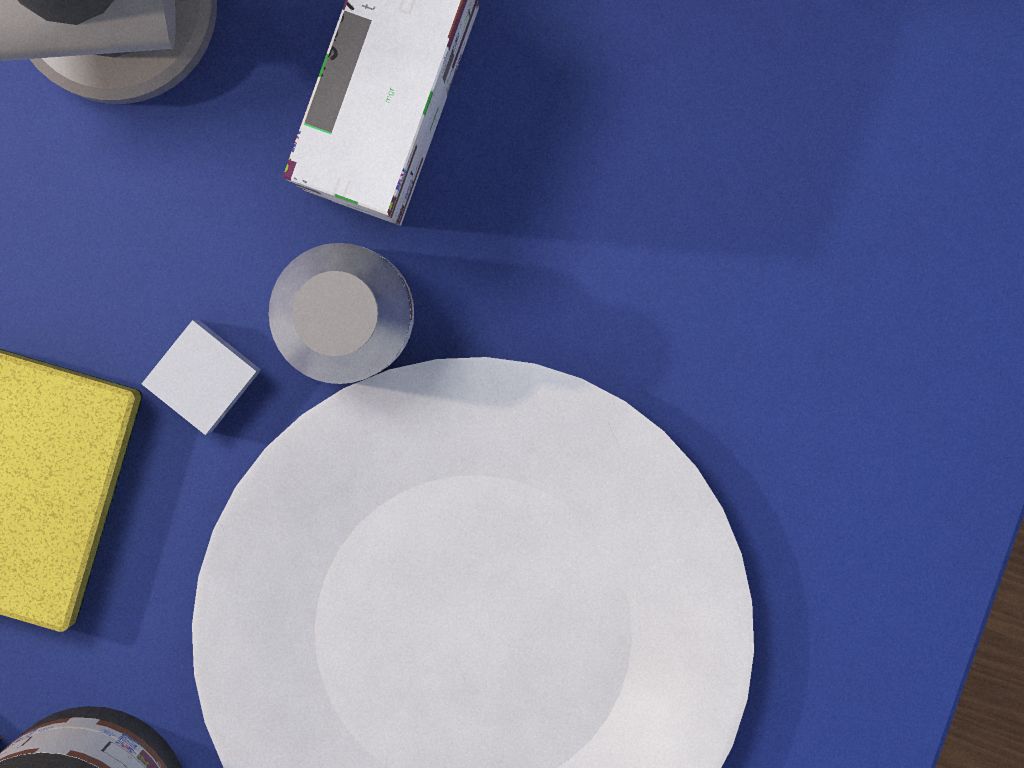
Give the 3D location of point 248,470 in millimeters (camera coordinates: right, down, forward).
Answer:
(-99, 33, 1406)

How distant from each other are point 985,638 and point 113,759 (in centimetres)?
100.6

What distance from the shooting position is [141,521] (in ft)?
4.691

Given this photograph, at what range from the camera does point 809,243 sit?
4.687ft

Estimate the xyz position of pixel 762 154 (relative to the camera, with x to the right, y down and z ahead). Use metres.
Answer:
(0.096, -0.088, 1.428)

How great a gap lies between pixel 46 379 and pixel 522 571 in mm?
196

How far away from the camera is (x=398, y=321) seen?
1.339m

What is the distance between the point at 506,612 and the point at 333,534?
0.073m

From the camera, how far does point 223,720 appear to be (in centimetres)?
141.0

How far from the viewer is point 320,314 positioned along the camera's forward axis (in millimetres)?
1310

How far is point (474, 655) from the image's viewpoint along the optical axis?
1.427m

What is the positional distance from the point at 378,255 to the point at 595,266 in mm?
115

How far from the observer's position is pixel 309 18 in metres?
1.426

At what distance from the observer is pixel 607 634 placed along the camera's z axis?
4.683 ft

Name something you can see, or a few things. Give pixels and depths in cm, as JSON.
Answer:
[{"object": "bottle", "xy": [341, 313], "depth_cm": 131.0}]
